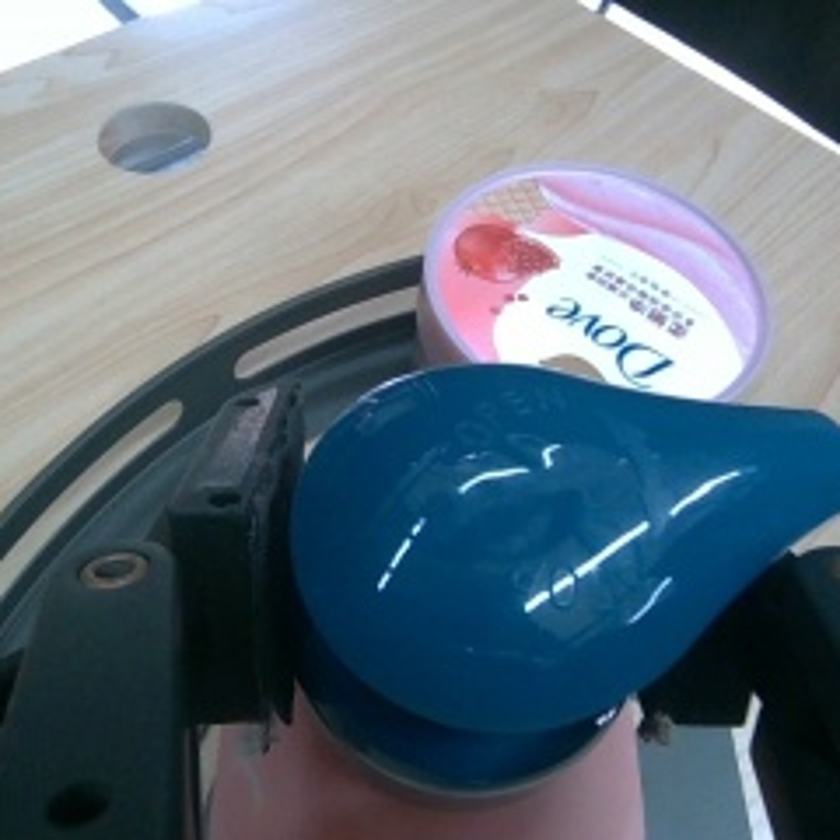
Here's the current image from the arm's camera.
Would the pink-lidded cream jar need a longer hook than the glossy blue teardrop cap seen at (540, 516) to pull it in to the camera?
Answer:
Yes.
Switching sharp focus from the glossy blue teardrop cap seen at (540, 516) to the pink-lidded cream jar, should the focus distance move nearer or farther?
Answer:
Farther.
Suppose you trimmed away the right half of the picture. Would most of the pink-lidded cream jar remain?
Answer:
No.
Panning which way, left or right, would bring the pink-lidded cream jar through the centre of the view before it exits?
Answer:
Right.
